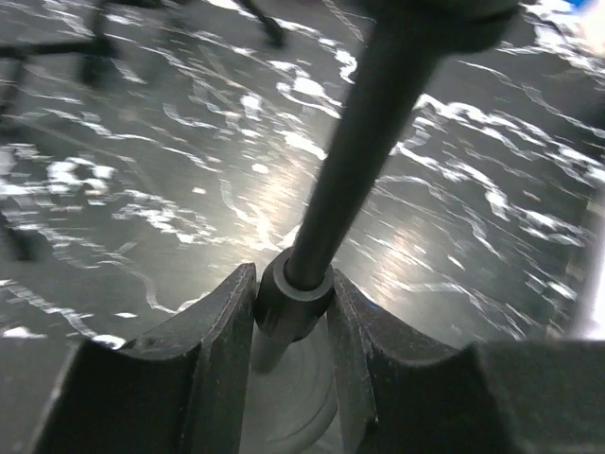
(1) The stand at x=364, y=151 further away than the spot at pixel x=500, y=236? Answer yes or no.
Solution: No
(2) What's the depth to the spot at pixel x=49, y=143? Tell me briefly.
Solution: In camera coordinates, the spot at pixel x=49, y=143 has a depth of 27.6 cm.
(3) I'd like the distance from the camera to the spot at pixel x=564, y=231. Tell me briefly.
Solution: The spot at pixel x=564, y=231 is at a depth of 28.9 cm.
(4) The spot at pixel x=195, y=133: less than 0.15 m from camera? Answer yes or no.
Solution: No
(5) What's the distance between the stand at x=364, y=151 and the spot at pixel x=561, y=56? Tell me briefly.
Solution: The distance separating the stand at x=364, y=151 and the spot at pixel x=561, y=56 is roughly 35.8 cm.
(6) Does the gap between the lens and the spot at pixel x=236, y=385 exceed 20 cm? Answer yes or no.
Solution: No
